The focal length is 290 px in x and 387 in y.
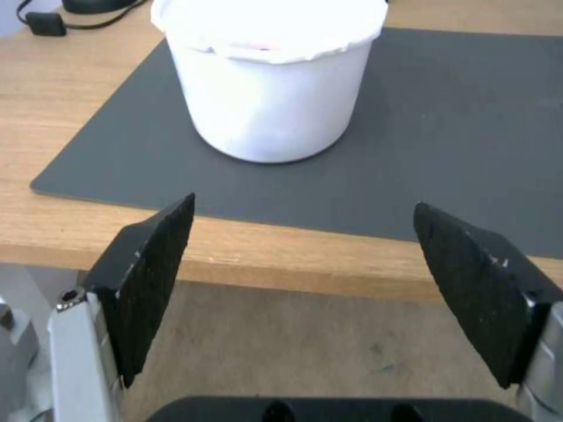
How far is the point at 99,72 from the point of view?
415 mm

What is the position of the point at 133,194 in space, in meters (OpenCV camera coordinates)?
(-0.136, -0.012, 0.263)

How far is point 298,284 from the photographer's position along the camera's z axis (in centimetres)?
22.8

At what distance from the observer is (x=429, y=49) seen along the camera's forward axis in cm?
48.3

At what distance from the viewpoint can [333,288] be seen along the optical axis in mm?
227

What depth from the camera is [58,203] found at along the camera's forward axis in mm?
258

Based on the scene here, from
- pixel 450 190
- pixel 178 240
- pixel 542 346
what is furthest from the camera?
pixel 450 190

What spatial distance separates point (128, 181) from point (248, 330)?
822 millimetres

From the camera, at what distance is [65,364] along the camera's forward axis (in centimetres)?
6.2

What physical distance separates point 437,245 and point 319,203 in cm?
15.8

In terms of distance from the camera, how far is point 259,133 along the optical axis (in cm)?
25.9

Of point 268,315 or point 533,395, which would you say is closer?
point 533,395

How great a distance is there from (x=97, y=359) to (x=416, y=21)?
680 mm

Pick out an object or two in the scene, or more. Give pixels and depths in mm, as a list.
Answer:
- bowl [266,87]: 230 mm

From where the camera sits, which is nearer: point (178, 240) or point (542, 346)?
point (542, 346)

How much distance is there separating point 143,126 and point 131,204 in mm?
103

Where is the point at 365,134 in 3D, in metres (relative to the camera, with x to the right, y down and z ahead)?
(0.100, -0.068, 0.331)

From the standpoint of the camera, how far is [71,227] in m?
0.24
